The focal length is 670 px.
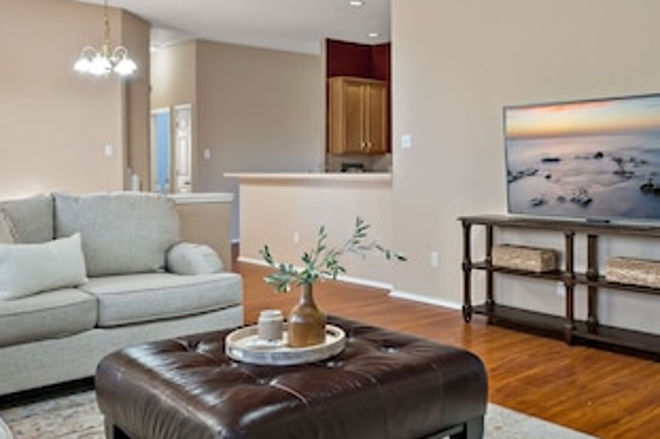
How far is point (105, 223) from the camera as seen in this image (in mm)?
4146

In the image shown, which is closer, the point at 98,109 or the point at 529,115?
the point at 529,115

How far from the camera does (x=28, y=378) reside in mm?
3405

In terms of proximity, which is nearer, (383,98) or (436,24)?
(436,24)

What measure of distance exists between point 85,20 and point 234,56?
2592mm

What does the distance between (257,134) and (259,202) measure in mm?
2145

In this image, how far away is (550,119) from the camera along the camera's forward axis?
425cm

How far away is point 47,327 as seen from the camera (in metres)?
3.41

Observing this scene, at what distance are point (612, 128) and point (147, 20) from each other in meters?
6.06

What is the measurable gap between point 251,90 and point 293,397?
833 cm

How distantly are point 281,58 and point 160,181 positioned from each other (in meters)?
2.71

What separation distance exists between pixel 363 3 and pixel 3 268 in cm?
489

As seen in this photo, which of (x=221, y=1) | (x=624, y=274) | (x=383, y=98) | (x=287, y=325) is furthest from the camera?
(x=383, y=98)

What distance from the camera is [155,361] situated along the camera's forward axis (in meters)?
2.43

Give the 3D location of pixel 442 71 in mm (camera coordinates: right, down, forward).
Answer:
(899, -1180, 5180)

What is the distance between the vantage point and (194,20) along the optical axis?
8.18 m

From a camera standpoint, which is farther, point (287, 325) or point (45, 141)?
point (45, 141)

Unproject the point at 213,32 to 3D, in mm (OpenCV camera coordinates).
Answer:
(-1502, -2479, 8989)

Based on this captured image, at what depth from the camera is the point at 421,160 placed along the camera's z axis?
5435mm

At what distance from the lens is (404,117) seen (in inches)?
218

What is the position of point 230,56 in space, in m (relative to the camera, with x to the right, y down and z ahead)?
(-1.39, -2.35, 9.72)

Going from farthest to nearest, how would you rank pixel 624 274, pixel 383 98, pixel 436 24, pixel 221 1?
pixel 383 98 > pixel 221 1 > pixel 436 24 > pixel 624 274

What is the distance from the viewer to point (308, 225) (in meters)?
7.45
